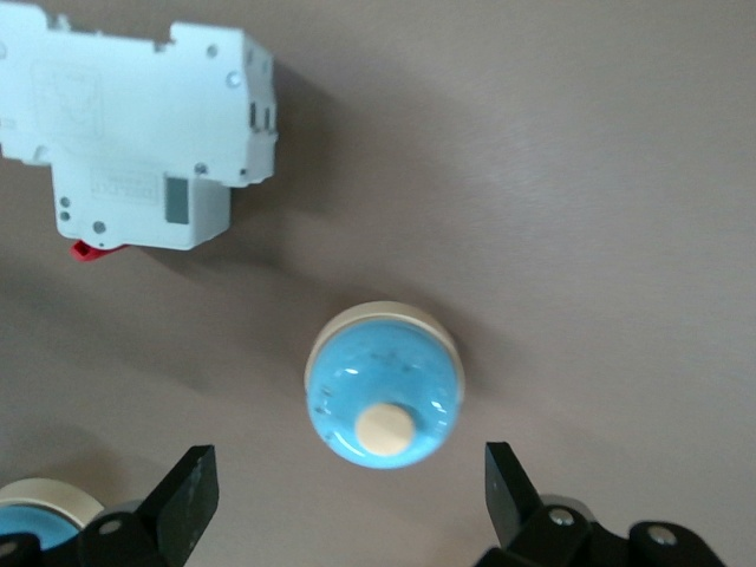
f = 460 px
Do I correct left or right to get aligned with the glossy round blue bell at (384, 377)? right
